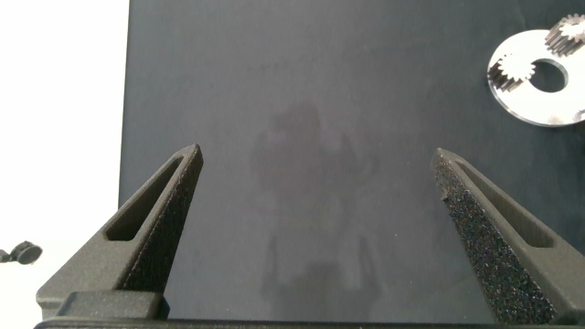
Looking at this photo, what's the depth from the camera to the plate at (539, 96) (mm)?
370
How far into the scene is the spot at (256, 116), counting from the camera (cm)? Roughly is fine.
41
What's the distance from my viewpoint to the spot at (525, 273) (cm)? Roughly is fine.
7
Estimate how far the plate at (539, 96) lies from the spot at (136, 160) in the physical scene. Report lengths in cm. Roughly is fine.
53
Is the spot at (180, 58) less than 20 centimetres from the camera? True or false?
false
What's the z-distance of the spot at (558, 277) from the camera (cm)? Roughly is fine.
7
